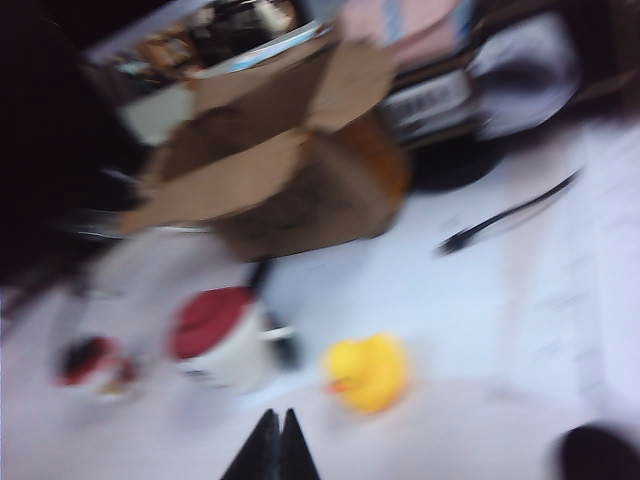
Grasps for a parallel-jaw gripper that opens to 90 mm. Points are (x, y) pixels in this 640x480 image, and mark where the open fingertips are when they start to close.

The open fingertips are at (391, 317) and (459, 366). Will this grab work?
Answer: No

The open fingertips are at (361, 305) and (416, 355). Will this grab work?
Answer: No

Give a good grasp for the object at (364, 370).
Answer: [[323, 425], [417, 333]]

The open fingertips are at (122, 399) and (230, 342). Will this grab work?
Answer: No

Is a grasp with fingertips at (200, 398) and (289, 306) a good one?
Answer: No

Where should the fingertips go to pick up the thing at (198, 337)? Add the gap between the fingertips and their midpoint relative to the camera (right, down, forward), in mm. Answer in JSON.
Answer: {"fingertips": [[177, 385], [265, 298]], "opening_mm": 84, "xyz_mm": [-71, 71, 320]}

